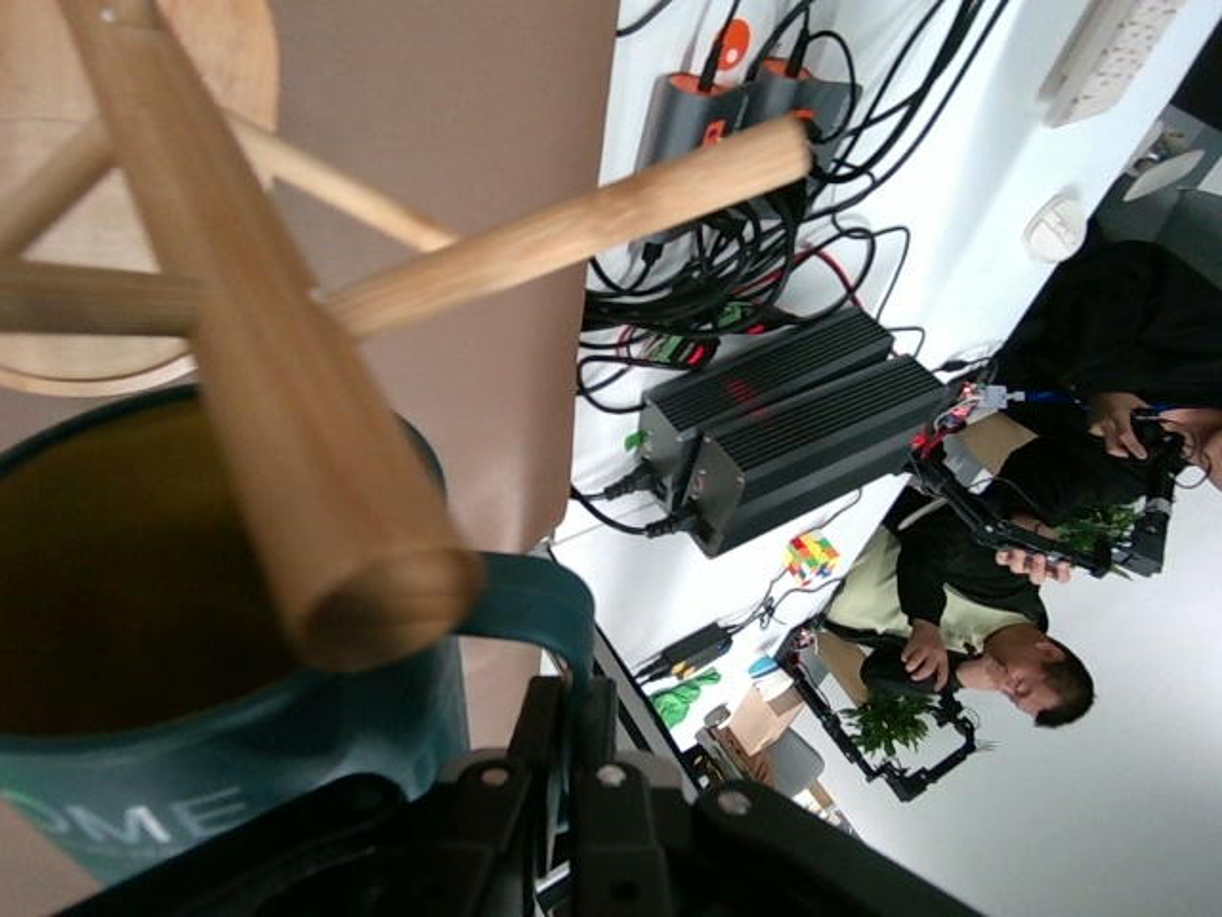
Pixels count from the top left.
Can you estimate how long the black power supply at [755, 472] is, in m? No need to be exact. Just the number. 0.26
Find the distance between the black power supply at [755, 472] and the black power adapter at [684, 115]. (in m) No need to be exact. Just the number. 0.27
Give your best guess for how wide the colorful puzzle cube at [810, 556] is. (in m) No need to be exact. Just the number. 0.08
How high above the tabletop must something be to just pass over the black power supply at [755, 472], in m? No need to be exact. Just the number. 0.12
